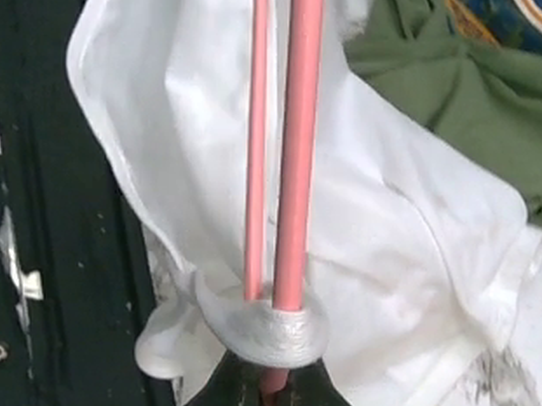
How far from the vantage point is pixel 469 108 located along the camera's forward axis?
41.3 centimetres

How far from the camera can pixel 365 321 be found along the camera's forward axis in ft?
1.236

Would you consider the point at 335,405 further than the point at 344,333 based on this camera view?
No

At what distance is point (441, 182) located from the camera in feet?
1.239

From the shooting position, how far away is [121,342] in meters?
0.394

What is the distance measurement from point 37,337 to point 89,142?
0.121 metres

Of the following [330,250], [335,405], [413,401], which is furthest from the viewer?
[413,401]

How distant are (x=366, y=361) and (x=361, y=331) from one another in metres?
0.024

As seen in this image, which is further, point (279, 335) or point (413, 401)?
point (413, 401)

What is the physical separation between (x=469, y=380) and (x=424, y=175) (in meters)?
0.138

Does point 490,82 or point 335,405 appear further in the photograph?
point 490,82

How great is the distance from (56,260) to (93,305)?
0.112 ft

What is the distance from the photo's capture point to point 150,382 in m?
0.389

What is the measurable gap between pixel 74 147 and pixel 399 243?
0.205 m

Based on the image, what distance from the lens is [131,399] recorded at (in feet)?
1.262

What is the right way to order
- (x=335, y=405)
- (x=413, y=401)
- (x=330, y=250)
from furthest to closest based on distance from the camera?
(x=413, y=401)
(x=330, y=250)
(x=335, y=405)

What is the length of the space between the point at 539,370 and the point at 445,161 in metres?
0.156

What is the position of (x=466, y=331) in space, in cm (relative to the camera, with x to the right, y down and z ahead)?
(11.9, 7.8, 40.6)

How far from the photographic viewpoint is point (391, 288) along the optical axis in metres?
0.371

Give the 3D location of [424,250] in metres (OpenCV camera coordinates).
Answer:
(0.084, 0.026, 0.368)

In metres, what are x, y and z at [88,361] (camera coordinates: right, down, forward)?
(-0.104, 0.090, 0.388)

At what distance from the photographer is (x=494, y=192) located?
1.259 ft

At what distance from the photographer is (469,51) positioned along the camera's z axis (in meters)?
0.439
